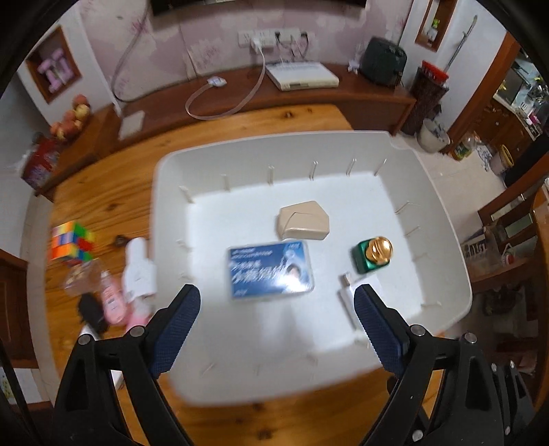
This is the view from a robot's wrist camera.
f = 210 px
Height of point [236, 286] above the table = 3.4 centimeters.
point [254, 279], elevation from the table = 3.5 centimeters.
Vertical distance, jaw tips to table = 11.2 centimeters.
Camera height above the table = 24.6 centimeters.
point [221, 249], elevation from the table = 0.0 centimeters.
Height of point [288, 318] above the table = 0.0 centimeters.
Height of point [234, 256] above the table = 3.5 centimeters.
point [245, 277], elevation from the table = 3.5 centimeters.
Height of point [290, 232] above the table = 2.2 centimeters.
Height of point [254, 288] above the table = 3.5 centimeters.
